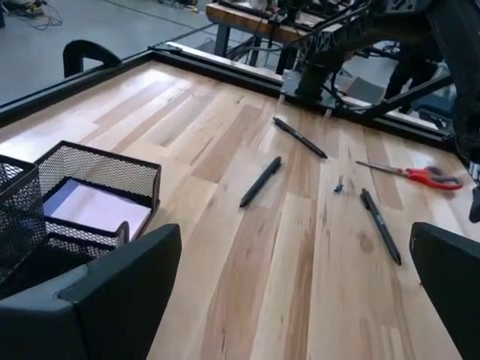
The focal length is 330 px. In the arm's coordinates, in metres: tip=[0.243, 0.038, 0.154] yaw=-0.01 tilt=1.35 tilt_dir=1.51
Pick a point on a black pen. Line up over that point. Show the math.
Black pen: at (366, 199)
Where the gripper would land: below the image
Gap right in the image ≈ 0.171 m
Gap up in the image ≈ 0.302 m
Image right, in the arm's axes = (cos(yaw), sin(yaw)) = (cos(-0.01), sin(-0.01)) = (1.000, -0.010)
Image up, in the arm's axes = (-sin(yaw), cos(yaw)) = (0.010, 1.000)
Move = gap right × image right + gap up × image up = 0.171 × (1.000, -0.010) + 0.302 × (0.010, 1.000) = (0.174, 0.300) m
Target = tip + move = (0.243, 0.038) + (0.174, 0.300) = (0.417, 0.338) m
Length of the move = √(0.174² + 0.300²) = 0.347 m
Lined up to begin with (within 0.02 m)? 0.347 ≥ 0.02, so no
